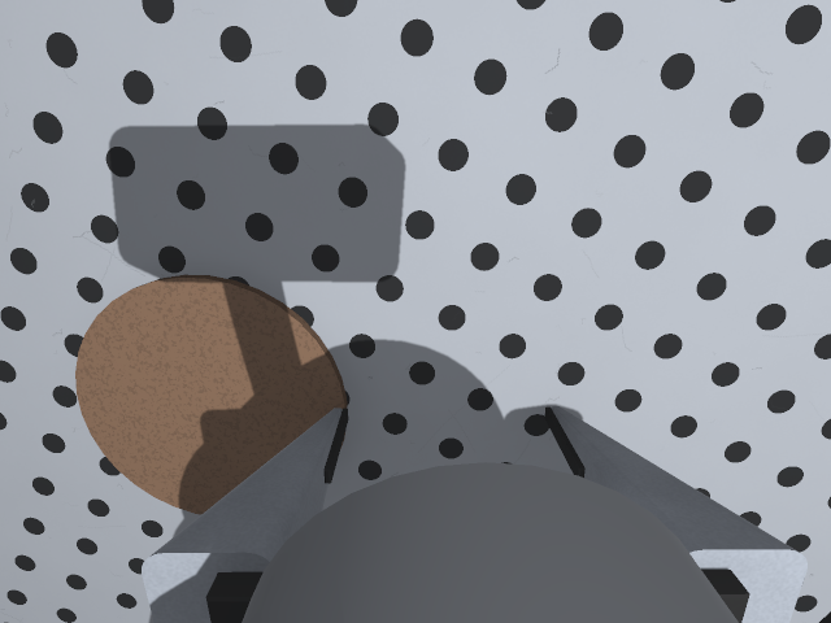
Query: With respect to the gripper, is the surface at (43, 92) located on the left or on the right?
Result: Left for the surface at (43, 92).
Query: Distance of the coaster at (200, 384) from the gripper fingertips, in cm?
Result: The fingertips are 8.9 centimetres from the coaster at (200, 384).
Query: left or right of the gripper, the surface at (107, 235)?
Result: Left.
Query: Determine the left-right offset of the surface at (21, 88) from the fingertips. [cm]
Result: Probably 13.0 centimetres left.
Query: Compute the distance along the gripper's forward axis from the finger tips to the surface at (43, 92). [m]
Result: Roughly 0.007 metres.
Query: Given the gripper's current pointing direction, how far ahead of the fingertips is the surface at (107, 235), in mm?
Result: 7 millimetres from the fingertips.
